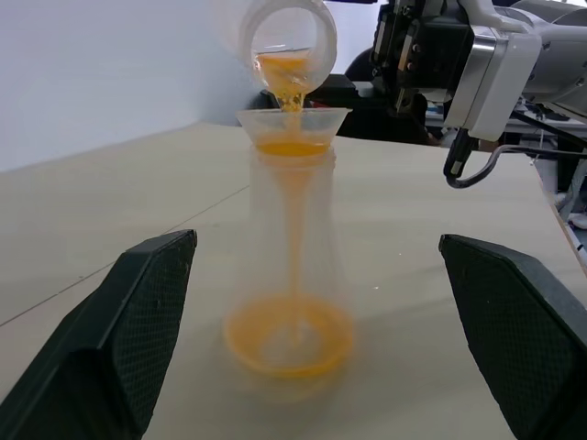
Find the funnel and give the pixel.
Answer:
[294,122]

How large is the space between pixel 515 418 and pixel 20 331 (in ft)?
0.937

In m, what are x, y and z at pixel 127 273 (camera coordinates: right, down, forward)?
(-0.031, 0.010, 0.068)

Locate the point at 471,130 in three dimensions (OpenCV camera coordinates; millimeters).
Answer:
(91, -47, 183)

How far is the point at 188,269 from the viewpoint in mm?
95

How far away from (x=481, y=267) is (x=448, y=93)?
127 mm

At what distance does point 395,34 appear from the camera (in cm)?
19.3

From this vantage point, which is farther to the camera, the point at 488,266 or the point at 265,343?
the point at 265,343

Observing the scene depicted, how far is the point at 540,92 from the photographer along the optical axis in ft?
0.695

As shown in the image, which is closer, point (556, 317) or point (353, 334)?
point (556, 317)

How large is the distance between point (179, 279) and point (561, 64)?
0.231 meters

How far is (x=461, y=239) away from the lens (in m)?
0.091

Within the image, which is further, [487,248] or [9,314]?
[9,314]

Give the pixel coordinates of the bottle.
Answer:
(290, 275)

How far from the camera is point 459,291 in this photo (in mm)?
90

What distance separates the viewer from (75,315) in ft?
0.196

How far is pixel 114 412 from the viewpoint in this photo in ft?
0.203

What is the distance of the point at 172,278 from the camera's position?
0.083 meters

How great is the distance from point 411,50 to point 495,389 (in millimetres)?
152
